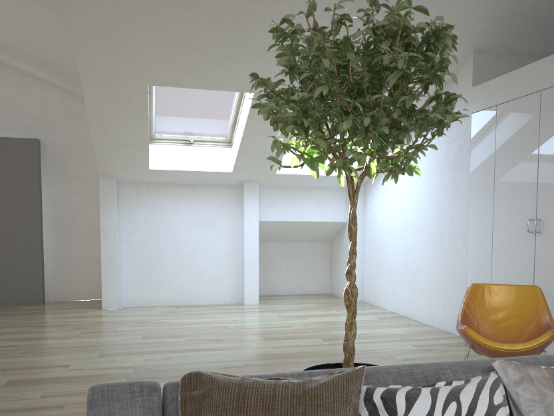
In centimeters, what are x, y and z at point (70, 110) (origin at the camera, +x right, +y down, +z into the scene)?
(-287, -134, 880)

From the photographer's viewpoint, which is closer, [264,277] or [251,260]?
[251,260]

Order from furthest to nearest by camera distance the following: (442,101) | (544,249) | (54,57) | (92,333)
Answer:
(54,57), (92,333), (544,249), (442,101)

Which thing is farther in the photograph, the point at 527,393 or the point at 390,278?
the point at 390,278

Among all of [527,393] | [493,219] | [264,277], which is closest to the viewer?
[527,393]

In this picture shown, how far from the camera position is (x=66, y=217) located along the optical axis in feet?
28.7

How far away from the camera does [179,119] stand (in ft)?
24.5

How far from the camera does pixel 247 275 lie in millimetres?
8226

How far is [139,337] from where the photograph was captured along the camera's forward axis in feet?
19.4

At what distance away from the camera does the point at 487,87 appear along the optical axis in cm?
555

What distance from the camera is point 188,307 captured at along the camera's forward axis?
803 cm

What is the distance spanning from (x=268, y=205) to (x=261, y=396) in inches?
272

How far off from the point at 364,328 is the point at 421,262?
1.09m

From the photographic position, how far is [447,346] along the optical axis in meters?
5.36

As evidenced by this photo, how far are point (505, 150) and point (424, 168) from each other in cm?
161

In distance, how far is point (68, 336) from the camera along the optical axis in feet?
19.7

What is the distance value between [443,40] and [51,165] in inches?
301

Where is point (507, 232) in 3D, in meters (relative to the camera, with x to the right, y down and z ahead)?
(2.05, 0.21, 5.11)

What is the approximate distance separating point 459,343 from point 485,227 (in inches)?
45.2

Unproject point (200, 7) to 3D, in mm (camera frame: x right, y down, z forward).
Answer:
(-616, -1632, 5138)

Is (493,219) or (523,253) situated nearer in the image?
(523,253)

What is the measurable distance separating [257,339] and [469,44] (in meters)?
3.53

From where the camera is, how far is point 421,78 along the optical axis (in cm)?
212
